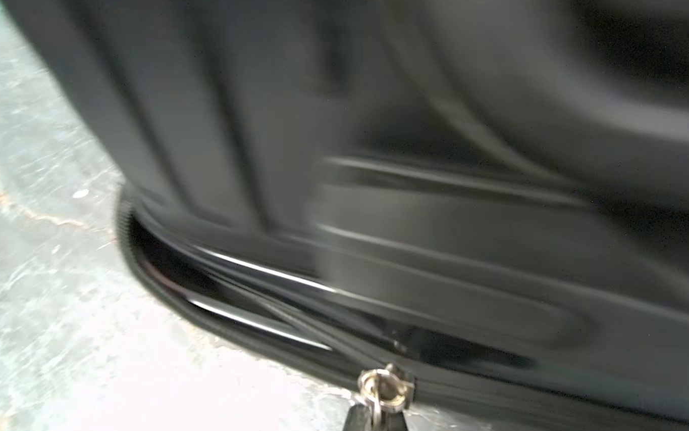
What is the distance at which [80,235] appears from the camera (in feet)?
0.833

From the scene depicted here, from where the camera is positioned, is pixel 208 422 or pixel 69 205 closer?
pixel 208 422

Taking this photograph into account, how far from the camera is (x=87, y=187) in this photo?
0.281 meters

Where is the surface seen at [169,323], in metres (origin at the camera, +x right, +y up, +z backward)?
(-0.104, -0.061, -0.211)

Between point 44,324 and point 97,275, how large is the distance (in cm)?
3.6

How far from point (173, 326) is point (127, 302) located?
3.6 cm

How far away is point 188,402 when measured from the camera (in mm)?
184

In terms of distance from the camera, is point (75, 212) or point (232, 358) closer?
point (232, 358)

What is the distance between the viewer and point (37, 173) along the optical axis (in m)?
0.293

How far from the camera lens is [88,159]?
0.301 meters

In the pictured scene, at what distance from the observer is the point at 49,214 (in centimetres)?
26.7

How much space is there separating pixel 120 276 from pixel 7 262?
78 millimetres

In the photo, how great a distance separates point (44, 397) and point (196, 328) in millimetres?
80

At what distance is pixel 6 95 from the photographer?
357mm

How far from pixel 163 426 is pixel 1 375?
99 mm

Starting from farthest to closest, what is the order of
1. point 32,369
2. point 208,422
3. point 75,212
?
1. point 75,212
2. point 32,369
3. point 208,422

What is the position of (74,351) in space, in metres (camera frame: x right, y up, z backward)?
(-0.154, -0.074, -0.205)

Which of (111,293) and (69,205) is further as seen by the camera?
(69,205)

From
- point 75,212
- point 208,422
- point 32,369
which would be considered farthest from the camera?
point 75,212

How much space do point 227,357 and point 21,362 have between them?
0.115m

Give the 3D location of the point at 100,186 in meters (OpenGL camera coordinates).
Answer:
(-0.186, 0.020, -0.281)

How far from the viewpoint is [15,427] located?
183 millimetres

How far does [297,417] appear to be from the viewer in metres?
0.175
